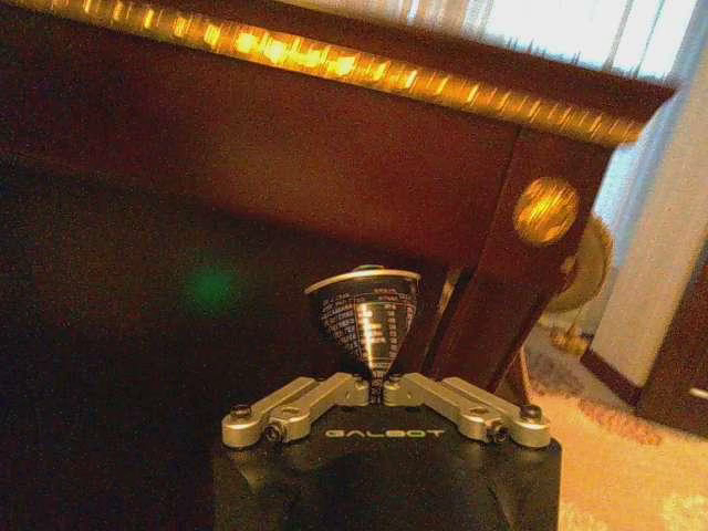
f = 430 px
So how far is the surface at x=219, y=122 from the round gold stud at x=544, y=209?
Estimated: 250 millimetres.
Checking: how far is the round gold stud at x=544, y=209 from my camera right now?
That's 318 millimetres.
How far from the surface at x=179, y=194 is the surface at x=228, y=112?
About 76 millimetres.
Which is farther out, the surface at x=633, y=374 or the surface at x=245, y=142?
The surface at x=633, y=374, by depth.
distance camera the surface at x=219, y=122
323 millimetres from the camera.
